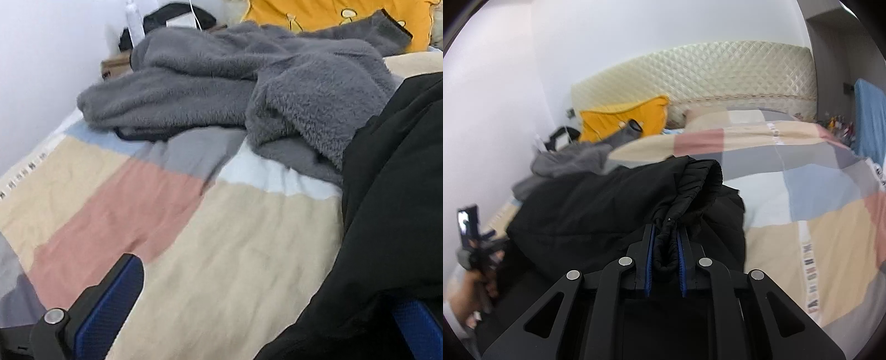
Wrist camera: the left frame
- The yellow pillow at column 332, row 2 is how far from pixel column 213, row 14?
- 0.648 meters
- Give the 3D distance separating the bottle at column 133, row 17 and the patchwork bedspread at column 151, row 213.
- 0.944 meters
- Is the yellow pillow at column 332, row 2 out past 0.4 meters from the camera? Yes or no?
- yes
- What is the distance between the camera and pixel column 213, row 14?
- 1.172 meters
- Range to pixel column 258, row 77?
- 0.389 meters
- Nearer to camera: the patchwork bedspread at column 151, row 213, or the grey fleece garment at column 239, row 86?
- the patchwork bedspread
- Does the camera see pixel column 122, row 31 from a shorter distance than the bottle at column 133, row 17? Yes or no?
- no
